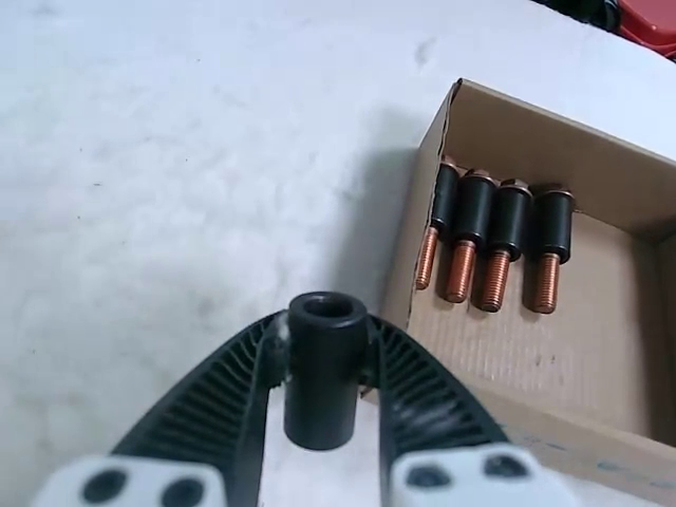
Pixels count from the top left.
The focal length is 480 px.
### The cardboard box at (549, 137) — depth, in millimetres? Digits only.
234

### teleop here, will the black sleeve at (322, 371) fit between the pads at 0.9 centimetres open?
No.

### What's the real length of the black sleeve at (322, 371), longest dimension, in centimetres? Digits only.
4.4

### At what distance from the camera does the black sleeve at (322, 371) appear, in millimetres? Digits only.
124

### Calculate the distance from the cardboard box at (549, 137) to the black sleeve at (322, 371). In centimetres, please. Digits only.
17.6

